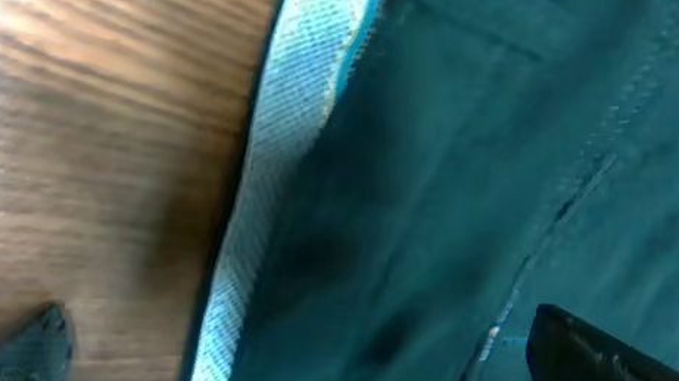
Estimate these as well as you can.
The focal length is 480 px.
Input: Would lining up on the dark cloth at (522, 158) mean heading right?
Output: yes
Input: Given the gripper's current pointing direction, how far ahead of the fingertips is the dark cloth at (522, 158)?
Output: 70 mm
